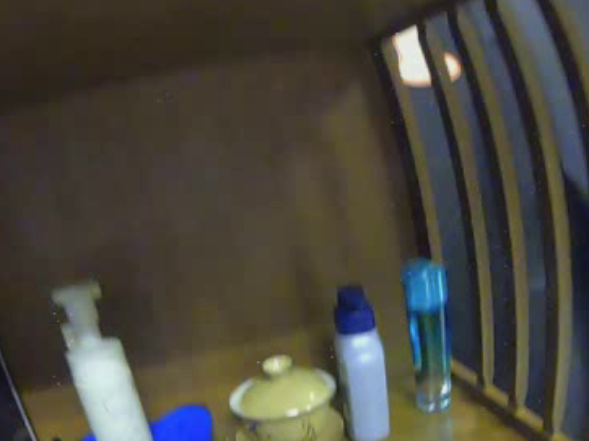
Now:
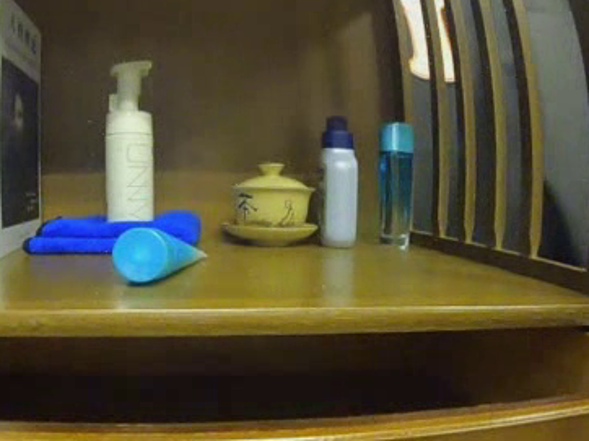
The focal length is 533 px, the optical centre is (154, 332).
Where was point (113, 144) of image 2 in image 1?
[86, 394]
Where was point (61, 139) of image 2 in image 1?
[26, 352]
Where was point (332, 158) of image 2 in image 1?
[353, 351]
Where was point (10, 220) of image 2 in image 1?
out of view
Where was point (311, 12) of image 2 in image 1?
[282, 100]
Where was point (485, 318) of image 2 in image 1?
out of view
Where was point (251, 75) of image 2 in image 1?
[228, 218]
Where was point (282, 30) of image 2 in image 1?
[252, 142]
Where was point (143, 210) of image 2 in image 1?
out of view
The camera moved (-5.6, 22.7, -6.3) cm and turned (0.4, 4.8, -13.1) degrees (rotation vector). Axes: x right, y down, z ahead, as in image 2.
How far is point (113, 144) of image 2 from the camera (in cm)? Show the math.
Same point in image 1: (86, 394)
Lens distortion: too large to triangulate
Estimated depth ≈ 44.4 cm
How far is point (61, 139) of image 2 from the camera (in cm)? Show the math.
Same point in image 1: (26, 352)
Lens distortion: too large to triangulate
Estimated depth ≈ 53.5 cm
